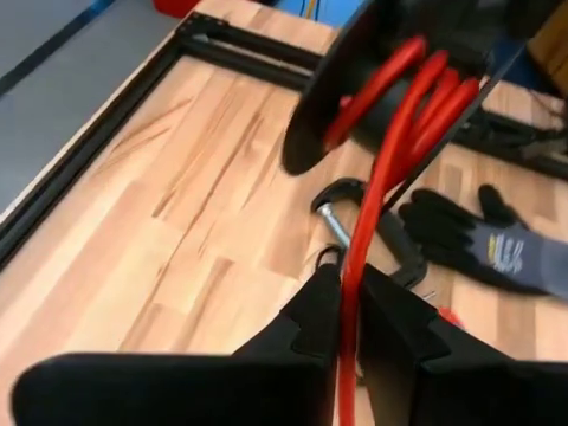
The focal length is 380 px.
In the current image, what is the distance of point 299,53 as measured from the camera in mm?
574

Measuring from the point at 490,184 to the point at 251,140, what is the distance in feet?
1.02

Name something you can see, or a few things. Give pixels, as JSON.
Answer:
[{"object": "red cord", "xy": [353, 256]}]

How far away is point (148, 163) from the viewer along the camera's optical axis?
18.32 inches

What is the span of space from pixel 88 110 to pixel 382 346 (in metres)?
1.75

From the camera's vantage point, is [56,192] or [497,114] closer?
[56,192]

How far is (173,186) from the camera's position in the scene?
45.2 centimetres

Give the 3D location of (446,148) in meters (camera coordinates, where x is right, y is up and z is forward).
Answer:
(0.228, 0.090, 0.526)

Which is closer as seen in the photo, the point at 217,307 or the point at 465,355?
the point at 465,355

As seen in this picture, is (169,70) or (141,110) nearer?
(141,110)

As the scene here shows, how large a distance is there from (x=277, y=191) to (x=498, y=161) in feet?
1.05

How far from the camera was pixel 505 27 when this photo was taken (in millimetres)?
138

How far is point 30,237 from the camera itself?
1.315 ft

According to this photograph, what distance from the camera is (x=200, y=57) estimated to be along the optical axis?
571mm

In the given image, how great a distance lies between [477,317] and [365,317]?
1.236 ft

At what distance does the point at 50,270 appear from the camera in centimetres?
38.5

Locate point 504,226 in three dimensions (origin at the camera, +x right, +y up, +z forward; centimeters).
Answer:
(26.3, -1.6, 44.1)

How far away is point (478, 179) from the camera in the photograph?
502mm
